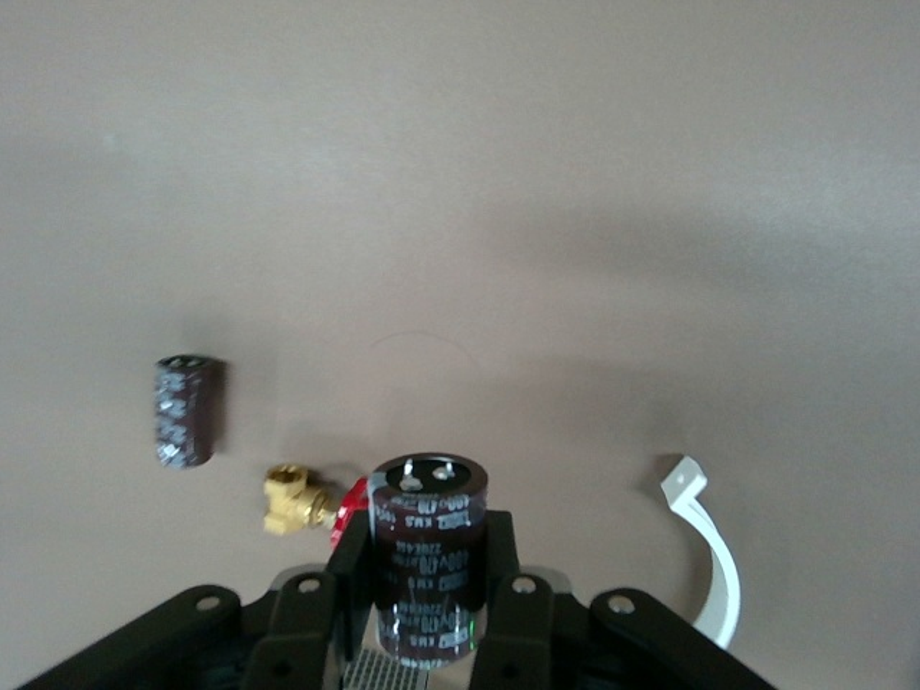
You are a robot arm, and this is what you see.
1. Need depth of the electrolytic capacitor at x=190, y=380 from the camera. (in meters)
about 0.312 meters
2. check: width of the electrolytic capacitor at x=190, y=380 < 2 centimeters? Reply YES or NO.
NO
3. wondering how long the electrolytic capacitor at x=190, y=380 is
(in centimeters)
about 6.5 centimeters
